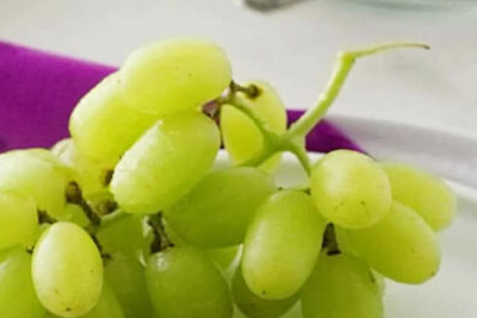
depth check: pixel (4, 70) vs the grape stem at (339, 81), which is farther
Pixel (4, 70).
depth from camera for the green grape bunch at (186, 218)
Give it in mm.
Roughly 537 millimetres.
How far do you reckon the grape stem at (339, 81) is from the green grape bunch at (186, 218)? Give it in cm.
Roughly 4.9 centimetres.
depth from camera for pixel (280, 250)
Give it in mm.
Roughly 519 millimetres.
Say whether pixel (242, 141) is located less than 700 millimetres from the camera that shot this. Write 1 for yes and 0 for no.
1
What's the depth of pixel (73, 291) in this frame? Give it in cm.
Roughly 51.6 centimetres.
